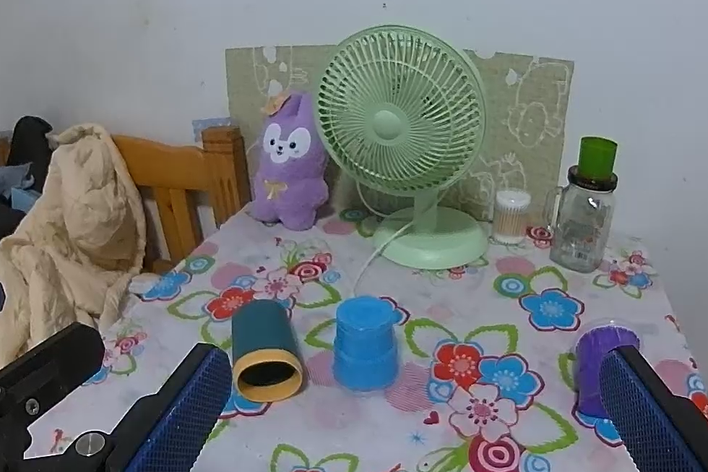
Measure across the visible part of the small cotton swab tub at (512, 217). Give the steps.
Physical size ≈ 8.8 cm
Opposite edges: (505, 244), (514, 189)
Size in pixels = √((514 − 505)² + (244 − 189)²) = 56 px
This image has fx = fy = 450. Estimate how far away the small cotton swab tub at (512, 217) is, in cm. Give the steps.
Depth = focal length × physical size ÷ size in pixels = 450 × 8.8 ÷ 56 = 70.7 cm
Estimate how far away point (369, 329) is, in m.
0.386
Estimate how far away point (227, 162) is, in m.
0.758
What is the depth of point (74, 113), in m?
0.836
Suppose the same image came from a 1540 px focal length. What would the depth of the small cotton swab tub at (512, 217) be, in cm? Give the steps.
Depth = focal length × physical size ÷ size in pixels = 1540 × 8.8 ÷ 56 = 242.0 cm
